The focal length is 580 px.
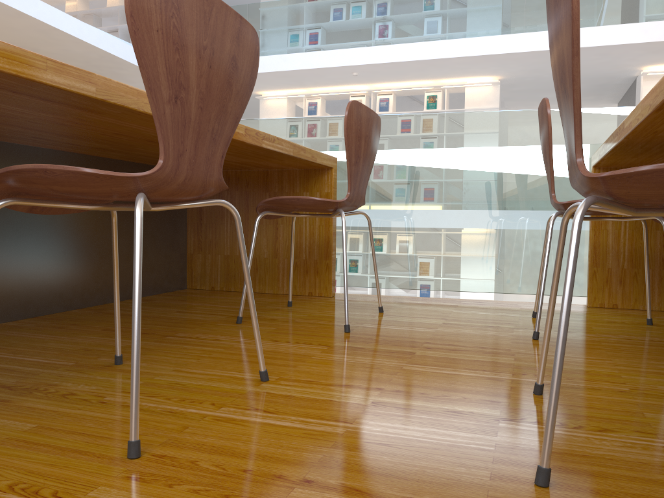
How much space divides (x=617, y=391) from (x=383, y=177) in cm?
156

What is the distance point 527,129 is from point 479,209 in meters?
0.38

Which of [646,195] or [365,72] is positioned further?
[365,72]

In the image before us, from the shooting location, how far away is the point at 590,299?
229 cm

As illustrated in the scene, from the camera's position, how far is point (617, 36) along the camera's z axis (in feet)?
20.9

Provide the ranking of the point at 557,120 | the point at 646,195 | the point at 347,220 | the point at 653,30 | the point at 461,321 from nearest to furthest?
the point at 646,195, the point at 461,321, the point at 557,120, the point at 347,220, the point at 653,30

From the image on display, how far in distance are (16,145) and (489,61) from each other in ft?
21.0

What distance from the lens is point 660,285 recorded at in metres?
2.21

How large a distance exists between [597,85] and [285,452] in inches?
345

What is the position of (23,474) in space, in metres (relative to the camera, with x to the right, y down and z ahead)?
(-0.39, 0.29, 0.73)

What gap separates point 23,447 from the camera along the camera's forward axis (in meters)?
0.81

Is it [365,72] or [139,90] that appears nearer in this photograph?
[139,90]

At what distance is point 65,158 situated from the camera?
199cm

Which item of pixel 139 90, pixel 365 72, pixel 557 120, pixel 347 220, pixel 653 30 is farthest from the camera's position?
pixel 365 72

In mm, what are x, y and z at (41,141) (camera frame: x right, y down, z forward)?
(-876, -325, 1732)

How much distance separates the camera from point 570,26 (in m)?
0.72

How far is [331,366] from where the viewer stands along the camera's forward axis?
1295 mm

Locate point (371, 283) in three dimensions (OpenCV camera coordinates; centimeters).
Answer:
(18, 16, 257)

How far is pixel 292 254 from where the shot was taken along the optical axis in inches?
84.8

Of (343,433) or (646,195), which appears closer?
(646,195)

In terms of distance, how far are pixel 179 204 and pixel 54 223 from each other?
3.72 feet

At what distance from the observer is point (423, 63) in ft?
23.7

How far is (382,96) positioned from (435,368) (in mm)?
7649
